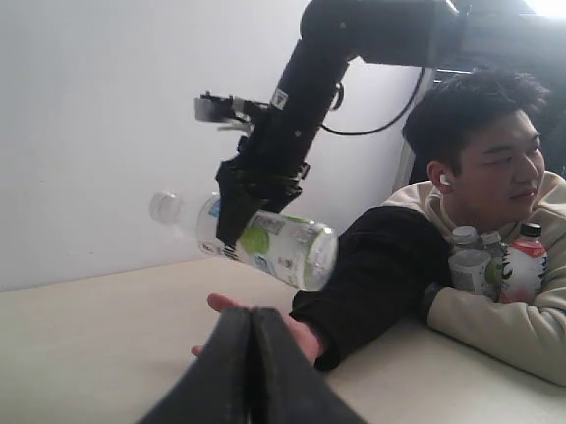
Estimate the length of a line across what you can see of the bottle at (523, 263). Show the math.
Real size: about 6.5 cm
Edges: (503, 262), (546, 265)
Apparent size = sqrt((546 - 503)^2 + (265 - 262)^2) = 43 px
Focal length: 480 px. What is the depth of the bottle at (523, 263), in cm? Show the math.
Distance from the camera = focal length * real size / apparent size = 480 * 6.5 / 43 = 72.6 cm
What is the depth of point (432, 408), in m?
0.59
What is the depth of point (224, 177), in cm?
46.5
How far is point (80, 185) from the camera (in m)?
0.77
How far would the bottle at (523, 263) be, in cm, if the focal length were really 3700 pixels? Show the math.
Distance from the camera = focal length * real size / apparent size = 3700 * 6.5 / 43 = 559.3 cm
